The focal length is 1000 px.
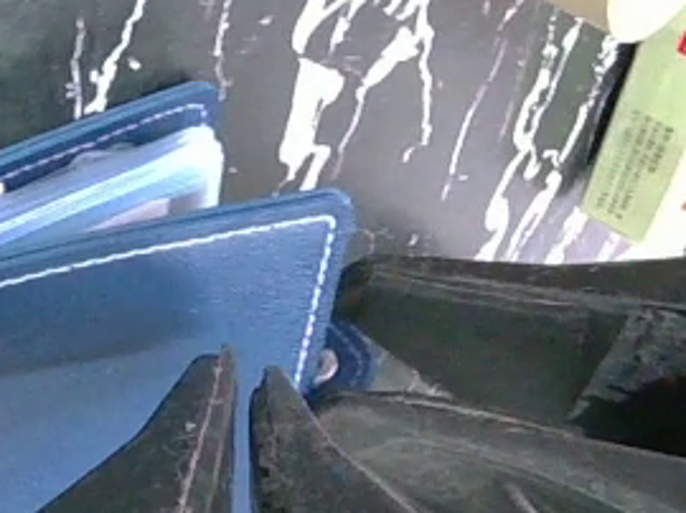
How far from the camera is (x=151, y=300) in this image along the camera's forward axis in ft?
0.46

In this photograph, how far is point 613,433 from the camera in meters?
0.22

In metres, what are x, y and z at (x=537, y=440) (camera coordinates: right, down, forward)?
(0.032, 0.031, 0.172)

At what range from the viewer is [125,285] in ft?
0.45

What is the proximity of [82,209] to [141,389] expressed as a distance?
0.102 ft

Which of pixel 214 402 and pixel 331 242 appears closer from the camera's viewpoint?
pixel 214 402

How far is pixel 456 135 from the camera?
0.29 meters

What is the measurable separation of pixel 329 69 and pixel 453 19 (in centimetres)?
5.0

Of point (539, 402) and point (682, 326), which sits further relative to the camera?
point (539, 402)

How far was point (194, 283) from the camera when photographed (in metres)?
0.14

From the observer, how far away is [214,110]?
7.16 inches

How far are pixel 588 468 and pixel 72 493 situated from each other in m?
0.10

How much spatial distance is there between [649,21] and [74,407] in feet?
0.48

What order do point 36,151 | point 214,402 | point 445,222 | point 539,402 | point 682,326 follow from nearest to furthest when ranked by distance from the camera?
point 214,402, point 36,151, point 682,326, point 539,402, point 445,222

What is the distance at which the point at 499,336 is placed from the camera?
0.20 meters

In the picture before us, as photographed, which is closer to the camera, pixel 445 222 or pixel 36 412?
pixel 36 412

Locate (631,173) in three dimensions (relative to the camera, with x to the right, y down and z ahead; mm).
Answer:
(115, -33, 413)

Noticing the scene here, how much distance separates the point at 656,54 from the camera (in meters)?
0.38

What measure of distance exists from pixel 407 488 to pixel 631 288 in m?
0.06

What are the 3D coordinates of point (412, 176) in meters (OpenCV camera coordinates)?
(0.019, -0.022, 0.283)

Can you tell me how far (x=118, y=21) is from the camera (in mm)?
152

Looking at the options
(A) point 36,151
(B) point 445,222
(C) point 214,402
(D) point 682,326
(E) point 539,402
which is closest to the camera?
(C) point 214,402

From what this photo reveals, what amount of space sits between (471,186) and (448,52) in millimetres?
80
